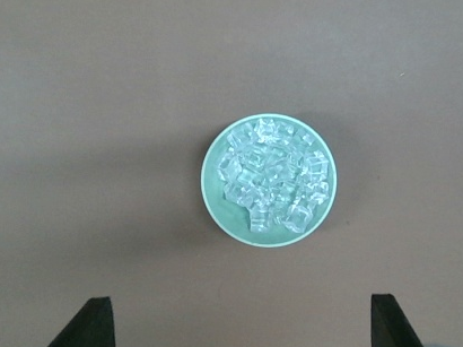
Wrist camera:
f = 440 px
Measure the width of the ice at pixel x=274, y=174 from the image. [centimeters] Somewhere near 10.9 cm.
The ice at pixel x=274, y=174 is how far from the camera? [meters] Depth: 0.447 m.
